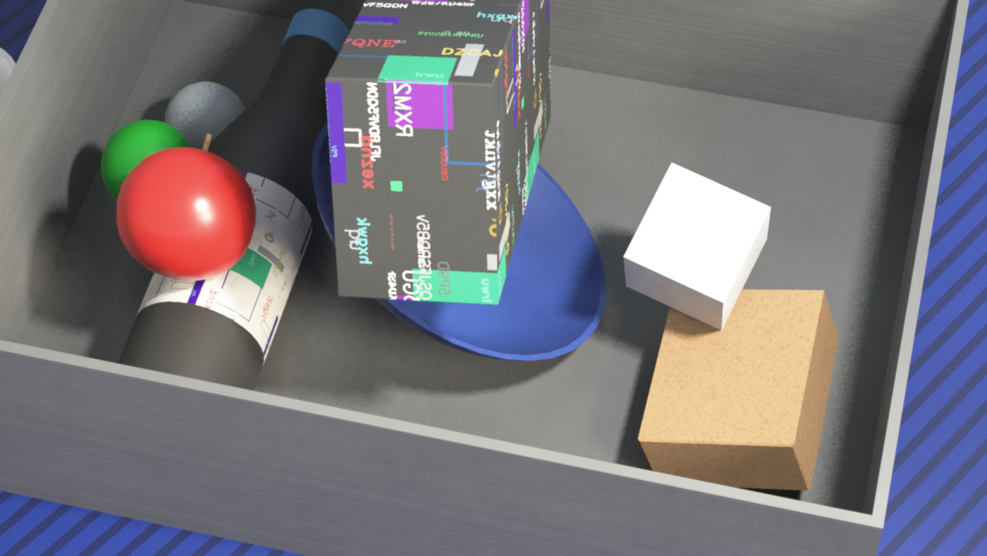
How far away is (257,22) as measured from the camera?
44.69 inches

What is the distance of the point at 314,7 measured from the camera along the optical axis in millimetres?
1124

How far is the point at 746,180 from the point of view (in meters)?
1.069

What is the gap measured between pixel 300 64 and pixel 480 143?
23.5 cm

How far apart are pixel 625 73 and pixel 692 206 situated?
18.5 centimetres

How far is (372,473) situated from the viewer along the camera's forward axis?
884mm

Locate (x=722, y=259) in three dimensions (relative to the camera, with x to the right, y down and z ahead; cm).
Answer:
(9.6, -0.8, 93.0)

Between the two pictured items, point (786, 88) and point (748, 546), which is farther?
point (786, 88)

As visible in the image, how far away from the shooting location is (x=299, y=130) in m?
1.027

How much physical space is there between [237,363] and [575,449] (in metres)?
0.155

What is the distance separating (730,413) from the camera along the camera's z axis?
939 millimetres

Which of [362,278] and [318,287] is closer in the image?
[362,278]

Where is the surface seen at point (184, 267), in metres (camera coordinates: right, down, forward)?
(-0.131, -0.005, 0.933)

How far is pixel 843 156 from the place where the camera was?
1077mm

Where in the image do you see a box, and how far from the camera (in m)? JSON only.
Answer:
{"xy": [436, 144], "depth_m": 0.849}

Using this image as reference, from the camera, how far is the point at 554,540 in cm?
89.3

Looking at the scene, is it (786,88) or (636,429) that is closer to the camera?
(636,429)

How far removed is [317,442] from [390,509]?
0.164ft
